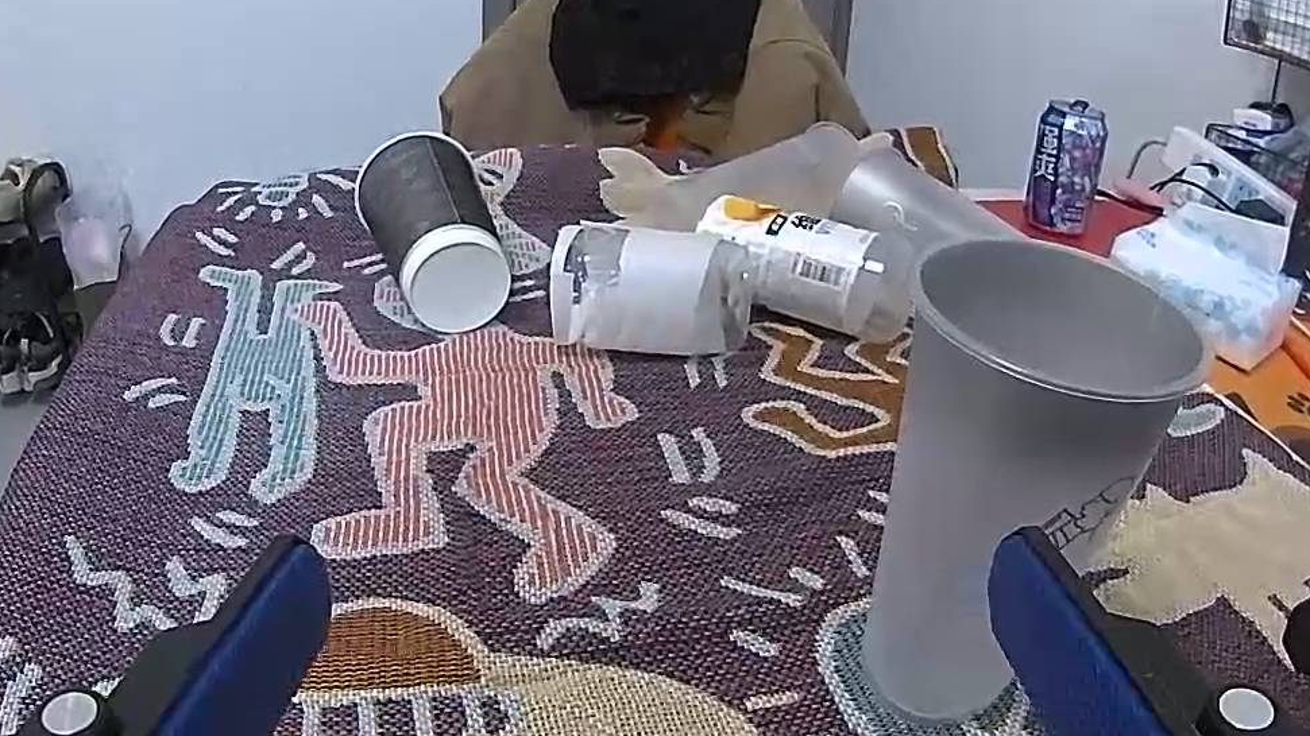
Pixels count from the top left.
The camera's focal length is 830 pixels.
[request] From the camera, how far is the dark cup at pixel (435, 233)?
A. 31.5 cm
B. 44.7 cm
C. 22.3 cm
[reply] B
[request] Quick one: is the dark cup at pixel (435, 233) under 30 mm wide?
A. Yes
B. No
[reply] B
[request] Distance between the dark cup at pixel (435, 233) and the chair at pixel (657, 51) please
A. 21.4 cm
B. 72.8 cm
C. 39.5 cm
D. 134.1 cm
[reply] B
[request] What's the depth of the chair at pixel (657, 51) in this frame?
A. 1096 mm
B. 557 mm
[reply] A
